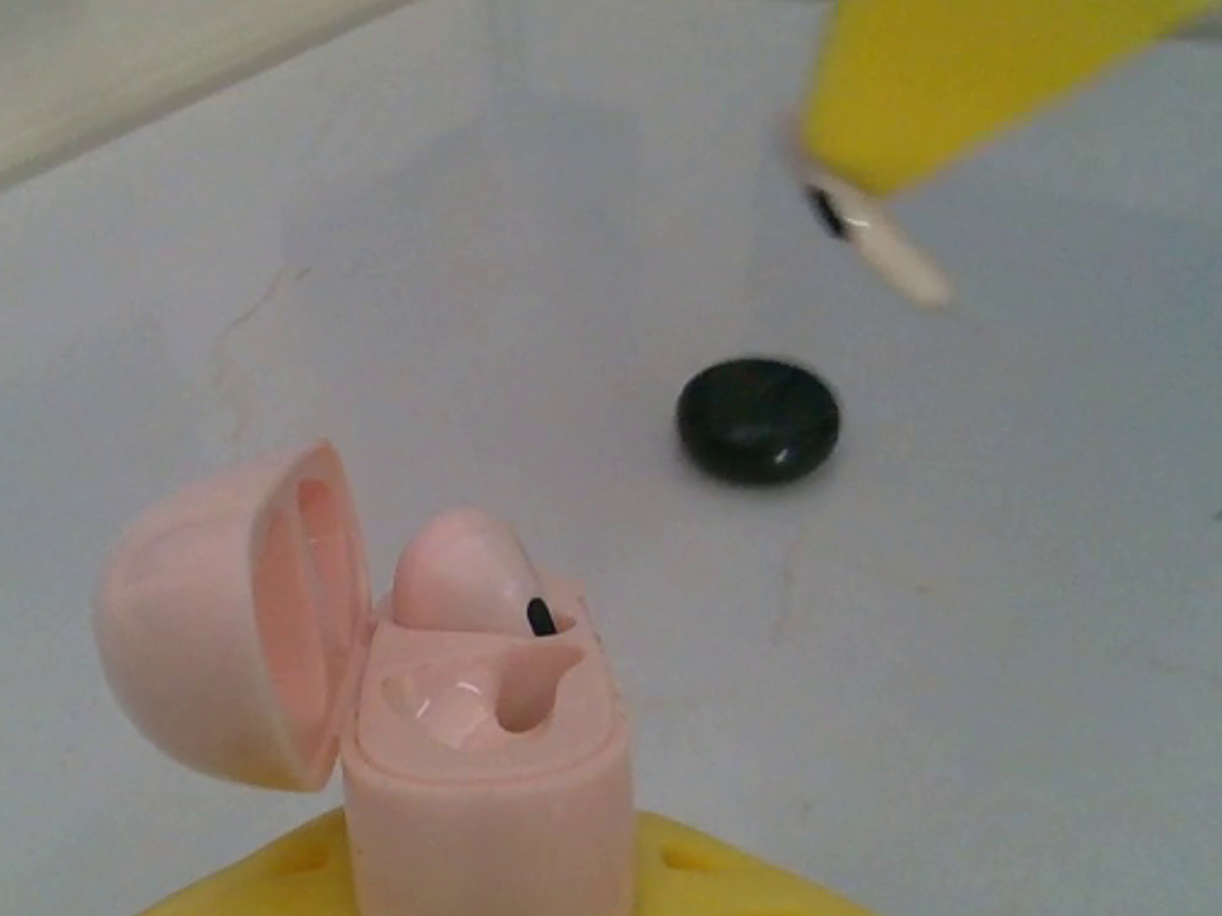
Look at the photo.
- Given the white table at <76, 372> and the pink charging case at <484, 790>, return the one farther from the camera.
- The white table.
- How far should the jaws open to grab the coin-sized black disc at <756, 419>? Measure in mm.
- 48 mm.
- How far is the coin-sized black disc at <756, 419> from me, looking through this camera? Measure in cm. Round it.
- 28 cm.
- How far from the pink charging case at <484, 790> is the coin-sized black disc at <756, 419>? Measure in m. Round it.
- 0.24 m.
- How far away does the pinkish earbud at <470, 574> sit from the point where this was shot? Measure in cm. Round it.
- 8 cm.
